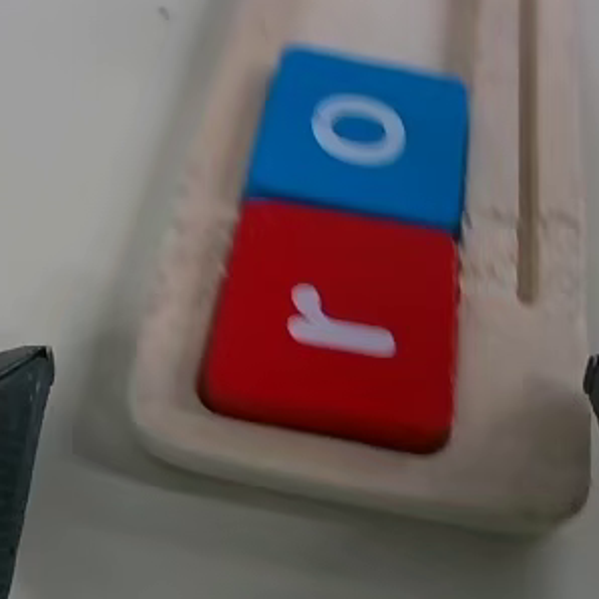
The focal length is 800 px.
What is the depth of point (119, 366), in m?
0.11
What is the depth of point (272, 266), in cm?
9.8
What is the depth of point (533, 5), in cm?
14.3
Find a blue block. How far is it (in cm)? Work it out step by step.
Position in the image: (356, 135)
Opposite edges: (262, 119), (466, 156)
Span in pixels = √((466 - 262)² + (156 - 119)²) = 207 px
True span ≈ 2.9 cm
Depth = focal length × true span / span in pixels = 800 × 2.9 / 207 = 11.2 cm
